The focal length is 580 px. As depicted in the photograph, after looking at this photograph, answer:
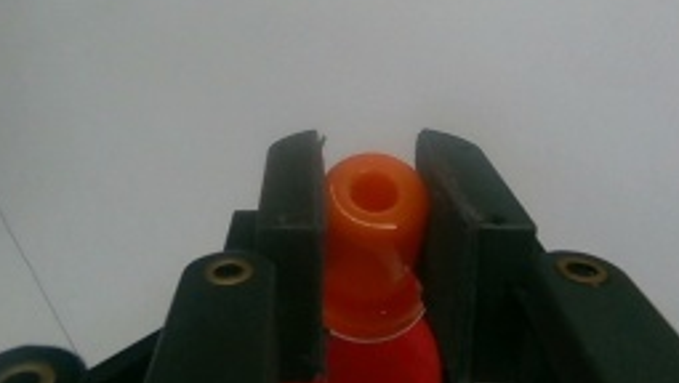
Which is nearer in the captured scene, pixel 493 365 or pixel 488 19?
pixel 493 365

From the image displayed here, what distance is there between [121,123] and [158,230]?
62 mm

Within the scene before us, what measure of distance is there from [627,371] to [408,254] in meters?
0.041

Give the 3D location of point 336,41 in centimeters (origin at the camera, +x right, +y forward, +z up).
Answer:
(-0.1, 24.6, 6.5)

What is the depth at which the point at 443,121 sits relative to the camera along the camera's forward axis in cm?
20.5

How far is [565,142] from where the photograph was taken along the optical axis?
192 mm

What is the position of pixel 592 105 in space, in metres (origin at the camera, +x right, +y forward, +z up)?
(0.088, 0.204, 0.031)

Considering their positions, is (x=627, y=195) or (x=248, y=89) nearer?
(x=627, y=195)

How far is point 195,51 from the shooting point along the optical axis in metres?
0.251

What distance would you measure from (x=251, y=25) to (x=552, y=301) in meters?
0.224

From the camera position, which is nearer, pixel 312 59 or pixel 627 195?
pixel 627 195

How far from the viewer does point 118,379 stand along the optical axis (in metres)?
0.064

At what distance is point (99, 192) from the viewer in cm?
19.6

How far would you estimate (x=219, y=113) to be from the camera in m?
0.220

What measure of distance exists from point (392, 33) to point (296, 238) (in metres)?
0.189

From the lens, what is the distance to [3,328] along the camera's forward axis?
0.162 m

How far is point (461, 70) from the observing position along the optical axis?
22.4cm

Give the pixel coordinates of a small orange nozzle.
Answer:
(374, 211)
